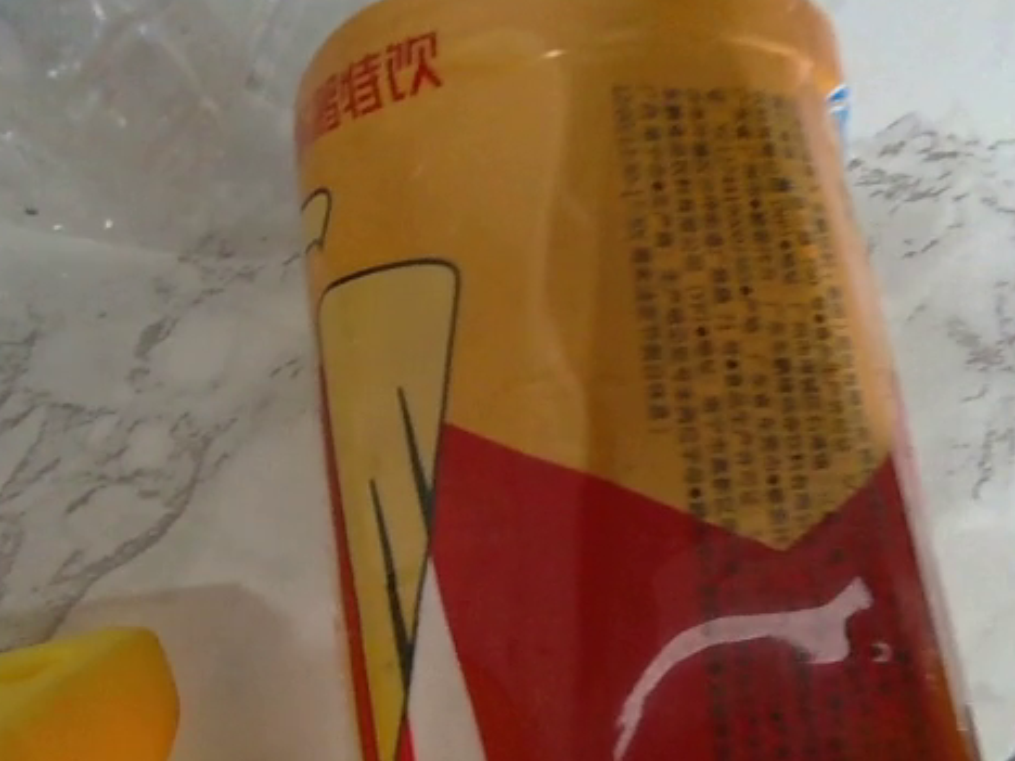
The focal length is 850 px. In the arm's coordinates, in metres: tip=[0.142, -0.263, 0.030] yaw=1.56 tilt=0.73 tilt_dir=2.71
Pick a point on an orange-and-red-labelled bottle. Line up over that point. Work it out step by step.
Orange-and-red-labelled bottle: pixel (636, 462)
Where the gripper would land: (597, 679)
Gap right in the image: about -0.010 m (as if seen from straight overhead; perspective puts the point's pixel right of the landing spot)
Gap up in the image: about 0.021 m
Image right, in the arm's axes = (cos(yaw), sin(yaw)) = (cos(1.56), sin(1.56)) = (0.011, 1.000)
Image up, in the arm's axes = (-sin(yaw), cos(yaw)) = (-1.000, 0.011)
Move = gap right * image right + gap up * image up = -0.010 * (0.011, 1.000) + 0.021 * (-1.000, 0.011) = (-0.021, -0.010) m
New position = tip + move = (0.142, -0.263) + (-0.021, -0.010) = (0.121, -0.273) m
Length of the move = sqrt((-0.021)^2 + (-0.010)^2) = 0.023 m
Already lined up (within 0.02 m)? 0.023 >= 0.02, so no
